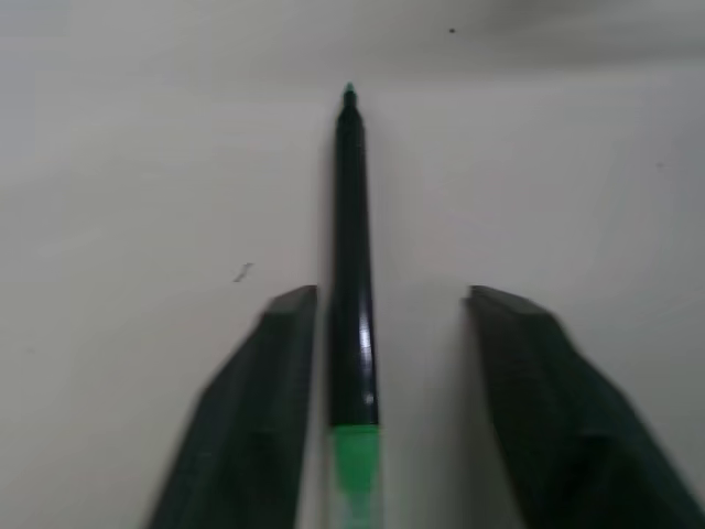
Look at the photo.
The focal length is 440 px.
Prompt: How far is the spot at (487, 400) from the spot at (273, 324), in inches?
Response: 1.8 in

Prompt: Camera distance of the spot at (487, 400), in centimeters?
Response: 9.1 cm

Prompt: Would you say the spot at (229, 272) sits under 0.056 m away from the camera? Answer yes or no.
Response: no

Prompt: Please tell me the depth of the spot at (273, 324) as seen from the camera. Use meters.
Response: 0.086 m

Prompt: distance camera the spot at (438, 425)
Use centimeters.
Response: 8.8 cm

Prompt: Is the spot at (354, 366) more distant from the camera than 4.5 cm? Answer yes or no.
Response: yes

